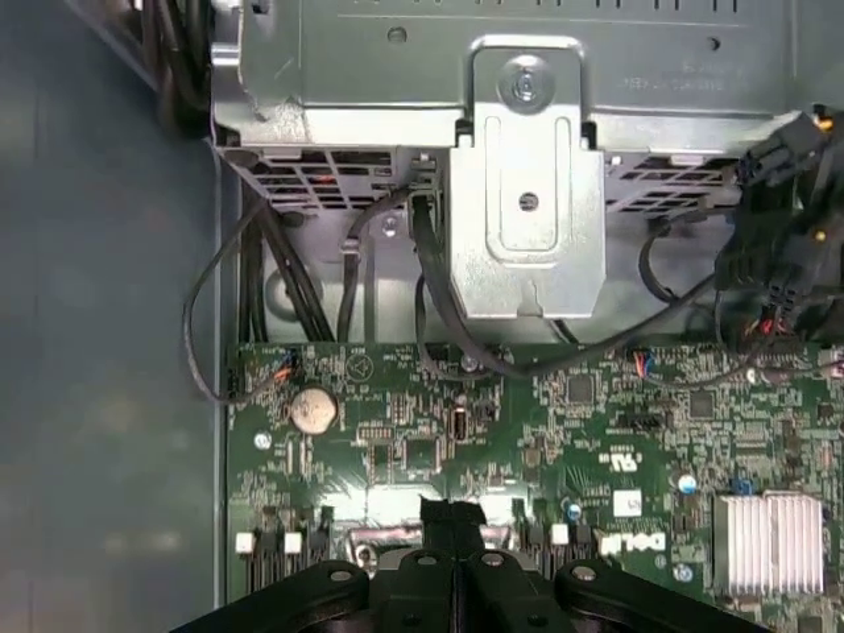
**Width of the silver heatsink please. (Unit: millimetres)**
50 mm

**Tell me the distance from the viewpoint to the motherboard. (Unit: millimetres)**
249 mm

